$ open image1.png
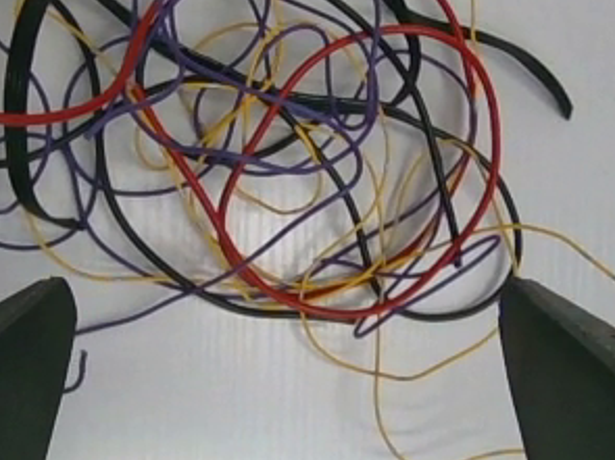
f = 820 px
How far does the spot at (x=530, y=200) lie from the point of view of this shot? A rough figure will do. Looks like 351 millimetres.
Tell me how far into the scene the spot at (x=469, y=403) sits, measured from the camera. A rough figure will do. The spot at (x=469, y=403) sits about 342 millimetres away.
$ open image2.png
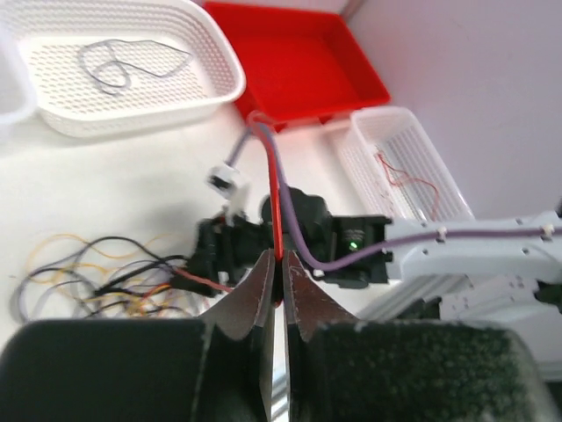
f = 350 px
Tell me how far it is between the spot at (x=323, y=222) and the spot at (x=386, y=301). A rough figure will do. 423 millimetres or so.
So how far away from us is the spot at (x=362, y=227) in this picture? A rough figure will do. 406 millimetres.
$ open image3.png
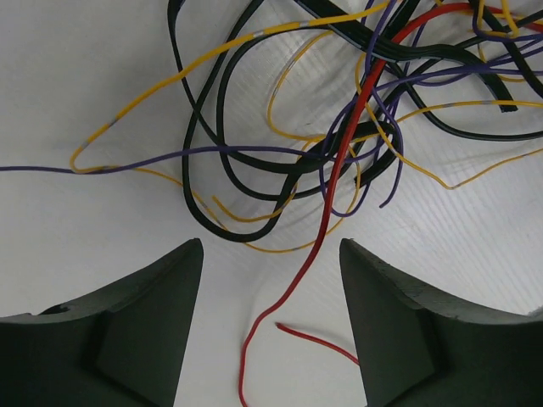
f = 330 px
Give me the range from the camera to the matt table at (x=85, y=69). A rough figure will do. Around 148 millimetres.
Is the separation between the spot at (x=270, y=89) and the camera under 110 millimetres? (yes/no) No.
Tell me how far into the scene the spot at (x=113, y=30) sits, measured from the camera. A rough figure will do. Looks like 142 millimetres.
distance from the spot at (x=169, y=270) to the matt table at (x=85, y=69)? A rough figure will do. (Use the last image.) Just about 106 millimetres.
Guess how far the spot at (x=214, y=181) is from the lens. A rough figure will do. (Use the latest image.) 178 millimetres or so.
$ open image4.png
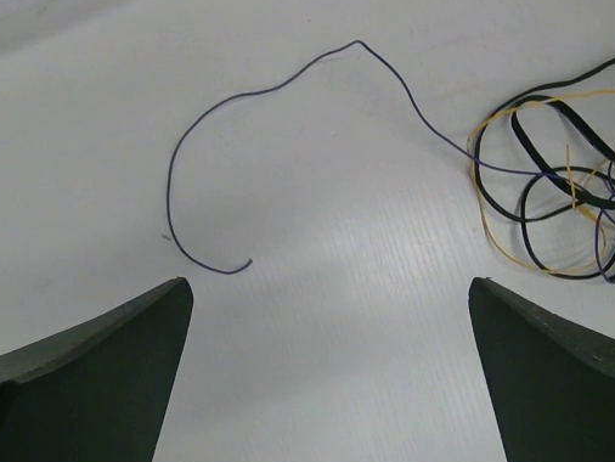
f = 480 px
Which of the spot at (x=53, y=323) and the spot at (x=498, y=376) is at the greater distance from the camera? Probably the spot at (x=53, y=323).
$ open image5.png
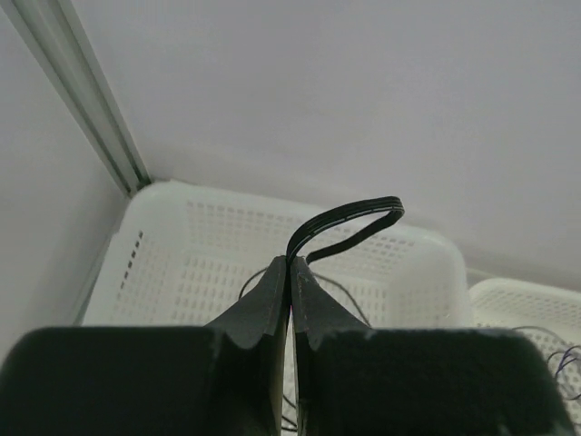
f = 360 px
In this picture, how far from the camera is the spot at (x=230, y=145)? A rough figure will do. Close to 357 millimetres.
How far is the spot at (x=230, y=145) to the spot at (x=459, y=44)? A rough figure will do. 222 millimetres
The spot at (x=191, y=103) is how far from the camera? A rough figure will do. Depth: 313 millimetres.
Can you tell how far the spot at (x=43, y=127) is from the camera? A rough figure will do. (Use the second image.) About 505 millimetres from the camera.
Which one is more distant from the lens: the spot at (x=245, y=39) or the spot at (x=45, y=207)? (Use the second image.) I'd go with the spot at (x=245, y=39).
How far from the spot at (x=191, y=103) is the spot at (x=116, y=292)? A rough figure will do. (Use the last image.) Estimated: 185 millimetres.
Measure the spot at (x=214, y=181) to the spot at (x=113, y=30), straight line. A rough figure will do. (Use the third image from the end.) I'd say 81 millimetres.
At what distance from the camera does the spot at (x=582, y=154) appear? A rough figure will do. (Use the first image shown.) About 360 millimetres.
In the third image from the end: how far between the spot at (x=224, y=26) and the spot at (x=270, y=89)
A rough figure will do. It's about 33 millimetres.
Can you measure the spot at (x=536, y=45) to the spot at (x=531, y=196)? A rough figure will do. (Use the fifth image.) About 157 millimetres apart.
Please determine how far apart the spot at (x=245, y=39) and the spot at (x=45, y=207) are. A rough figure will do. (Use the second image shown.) approx 584 millimetres
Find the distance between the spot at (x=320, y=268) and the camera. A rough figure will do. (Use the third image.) Roughly 212 millimetres from the viewpoint.
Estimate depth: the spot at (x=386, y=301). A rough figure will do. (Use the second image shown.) Approximately 708 millimetres.
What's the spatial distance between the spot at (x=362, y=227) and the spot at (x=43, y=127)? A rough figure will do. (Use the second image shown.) About 482 millimetres.
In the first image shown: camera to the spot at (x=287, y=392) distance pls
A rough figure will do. Looks like 316 millimetres.
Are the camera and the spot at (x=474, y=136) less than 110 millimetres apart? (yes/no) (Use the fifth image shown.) No.
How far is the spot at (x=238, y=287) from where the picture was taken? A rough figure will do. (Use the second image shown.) 99 millimetres, roughly.
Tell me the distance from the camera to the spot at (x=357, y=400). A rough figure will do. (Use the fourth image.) The camera is 322 millimetres from the spot at (x=357, y=400).
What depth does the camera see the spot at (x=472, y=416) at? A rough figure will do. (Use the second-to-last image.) Depth: 323 millimetres.
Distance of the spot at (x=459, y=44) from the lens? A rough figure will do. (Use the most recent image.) Roughly 207 millimetres from the viewpoint.
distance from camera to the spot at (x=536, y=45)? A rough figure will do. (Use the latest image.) About 197 millimetres from the camera.
